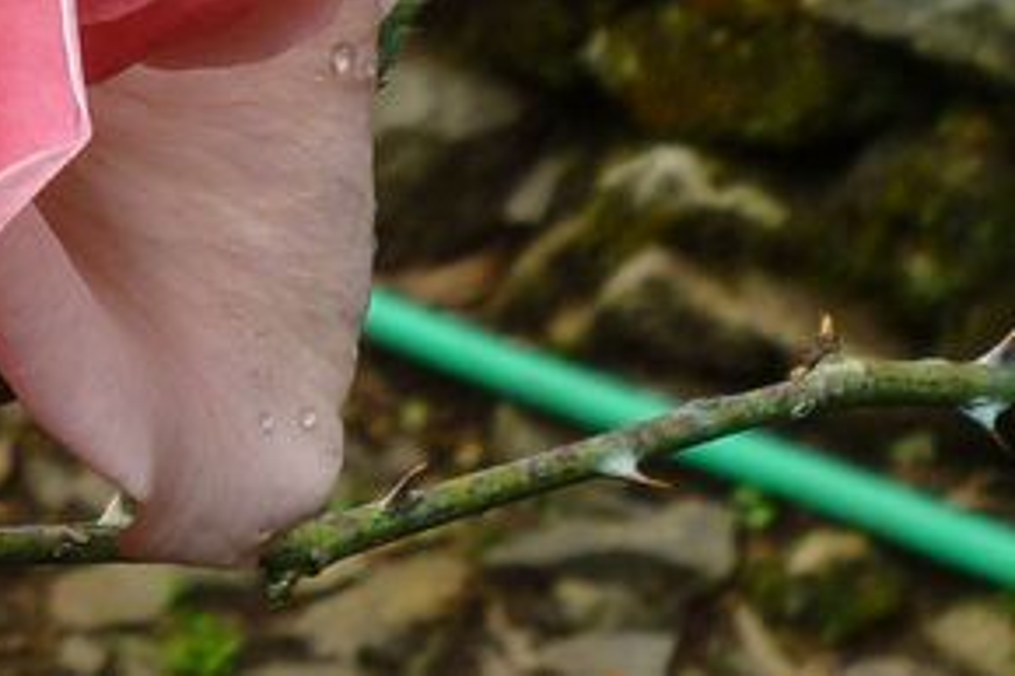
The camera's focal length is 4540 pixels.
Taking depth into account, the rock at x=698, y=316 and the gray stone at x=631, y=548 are 7 cm apart.
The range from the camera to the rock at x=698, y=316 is 120 cm.
